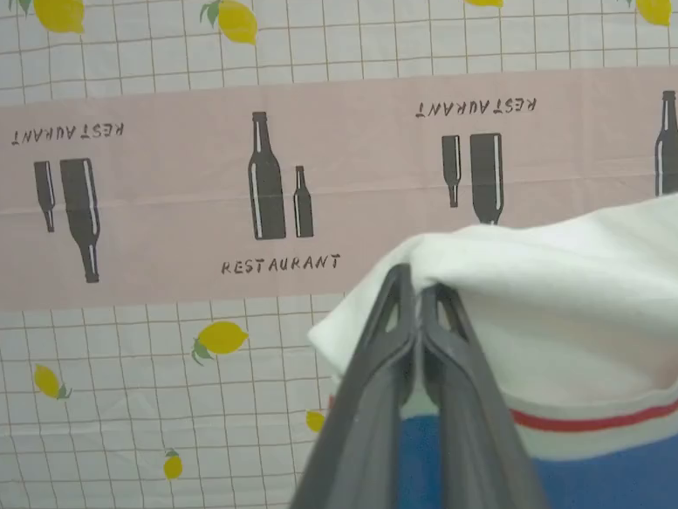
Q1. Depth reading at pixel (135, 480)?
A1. 71.5 cm

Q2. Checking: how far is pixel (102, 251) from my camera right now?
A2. 67.4 cm

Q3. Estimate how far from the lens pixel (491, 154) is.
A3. 59.1 cm

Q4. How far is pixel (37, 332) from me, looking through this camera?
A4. 70.3 cm

